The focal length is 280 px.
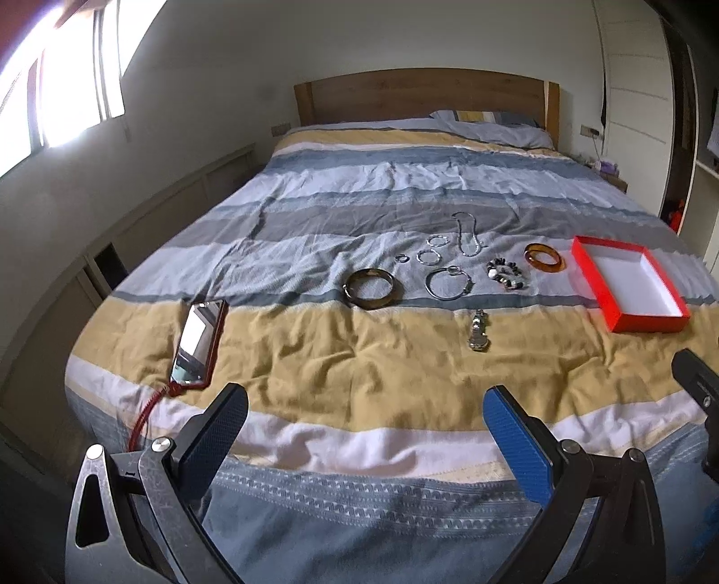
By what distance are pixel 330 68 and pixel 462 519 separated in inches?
86.79

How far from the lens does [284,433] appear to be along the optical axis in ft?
0.81

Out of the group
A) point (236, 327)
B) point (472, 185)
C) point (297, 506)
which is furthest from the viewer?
point (472, 185)

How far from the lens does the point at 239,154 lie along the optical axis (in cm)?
167.3

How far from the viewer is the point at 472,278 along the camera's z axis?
1.292ft

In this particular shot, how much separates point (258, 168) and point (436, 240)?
6.733ft

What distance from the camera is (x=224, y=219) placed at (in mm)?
708

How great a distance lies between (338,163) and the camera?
103.6 cm

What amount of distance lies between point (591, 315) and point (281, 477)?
44.0 cm

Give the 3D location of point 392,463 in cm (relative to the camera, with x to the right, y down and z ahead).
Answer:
(2.4, 13.8, 21.4)

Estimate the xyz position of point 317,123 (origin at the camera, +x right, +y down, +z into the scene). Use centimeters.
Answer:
(-34.1, -129.8, 164.4)

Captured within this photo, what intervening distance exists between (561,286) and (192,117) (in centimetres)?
191.2

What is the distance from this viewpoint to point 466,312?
1.128ft

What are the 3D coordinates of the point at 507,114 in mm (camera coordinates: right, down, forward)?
(930, -1253, 1316)

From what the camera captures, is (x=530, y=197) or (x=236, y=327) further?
(x=530, y=197)

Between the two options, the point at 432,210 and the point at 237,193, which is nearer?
the point at 432,210

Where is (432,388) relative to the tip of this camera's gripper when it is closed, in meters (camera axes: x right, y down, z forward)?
(0.067, 0.047, 0.131)

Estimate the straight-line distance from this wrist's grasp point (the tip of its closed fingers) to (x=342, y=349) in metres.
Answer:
0.19

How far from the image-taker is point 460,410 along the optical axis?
238 mm

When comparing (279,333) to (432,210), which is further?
(432,210)

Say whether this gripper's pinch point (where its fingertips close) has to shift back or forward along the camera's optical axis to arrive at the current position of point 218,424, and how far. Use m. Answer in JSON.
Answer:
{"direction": "back", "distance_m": 0.051}

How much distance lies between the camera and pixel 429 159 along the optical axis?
3.231ft

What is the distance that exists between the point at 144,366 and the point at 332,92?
1.95 metres

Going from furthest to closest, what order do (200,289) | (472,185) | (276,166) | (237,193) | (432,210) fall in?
(276,166) → (237,193) → (472,185) → (432,210) → (200,289)

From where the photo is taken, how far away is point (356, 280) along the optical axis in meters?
0.42

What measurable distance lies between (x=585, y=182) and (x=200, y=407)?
135.1 centimetres

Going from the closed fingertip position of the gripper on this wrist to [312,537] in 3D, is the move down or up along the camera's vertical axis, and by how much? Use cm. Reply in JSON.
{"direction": "down", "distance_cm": 14.6}
